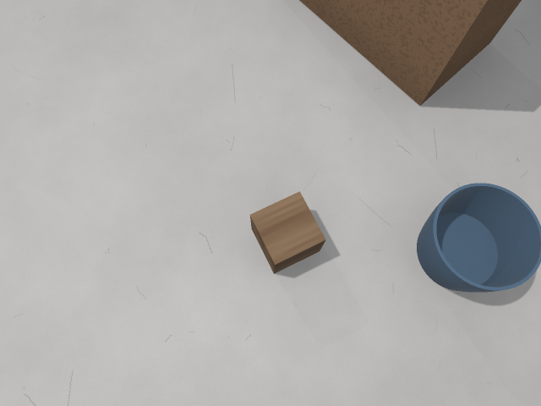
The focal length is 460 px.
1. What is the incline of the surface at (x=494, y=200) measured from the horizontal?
around 85°
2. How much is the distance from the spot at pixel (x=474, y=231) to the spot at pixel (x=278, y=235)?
around 11.7 centimeters
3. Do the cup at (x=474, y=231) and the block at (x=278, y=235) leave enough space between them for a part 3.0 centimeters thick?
yes
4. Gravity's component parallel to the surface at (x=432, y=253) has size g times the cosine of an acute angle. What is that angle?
around 4°
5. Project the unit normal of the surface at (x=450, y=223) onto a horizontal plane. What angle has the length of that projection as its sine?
around 0°
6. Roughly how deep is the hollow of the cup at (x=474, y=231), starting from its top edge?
around 3.6 centimeters
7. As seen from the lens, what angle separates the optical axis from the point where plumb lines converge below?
around 18°
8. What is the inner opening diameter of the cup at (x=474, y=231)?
around 5.1 centimeters
